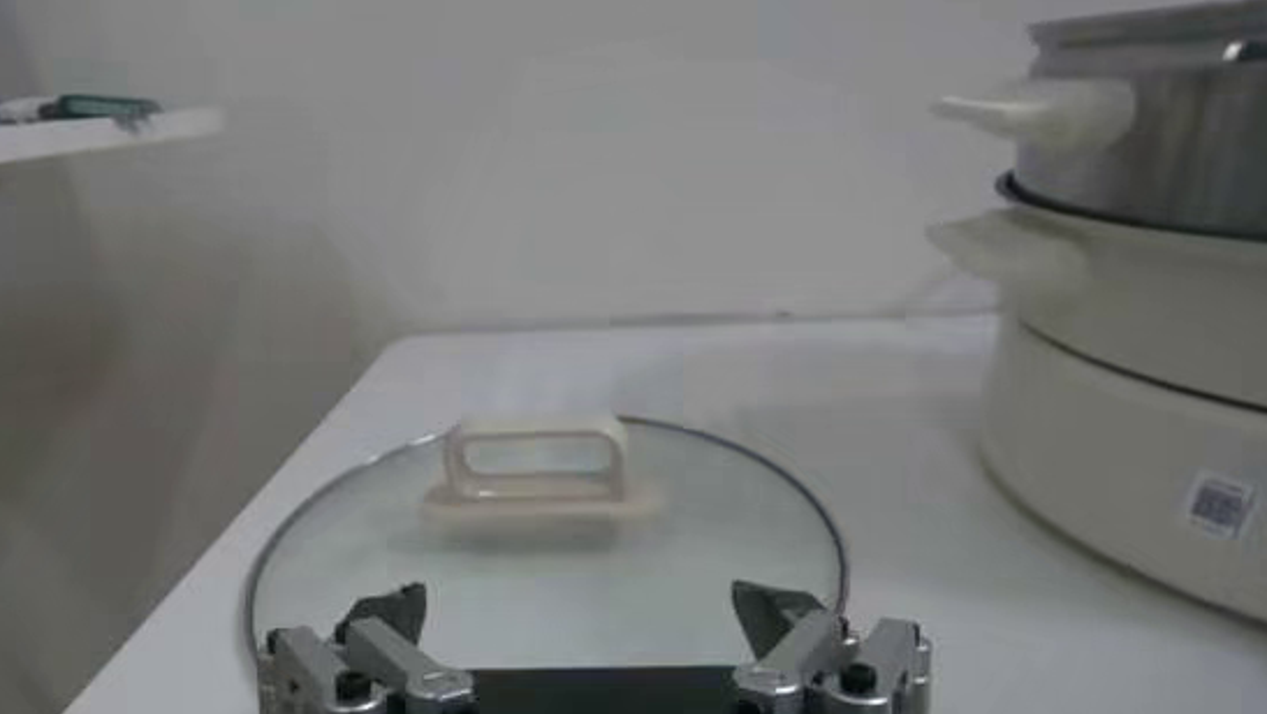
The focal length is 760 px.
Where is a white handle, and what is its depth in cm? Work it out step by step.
Pixel: (1062, 114)
Edge pixels: (939, 115), (1133, 115)
Apparent size = 1133 - 939 = 194 px
Actual size ≈ 7.3 cm
Distance from the camera = focal length × actual size / apparent size = 760 × 7.3 / 194 = 28.6 cm
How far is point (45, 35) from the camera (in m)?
0.642
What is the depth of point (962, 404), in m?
0.490
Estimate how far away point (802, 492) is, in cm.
40.0
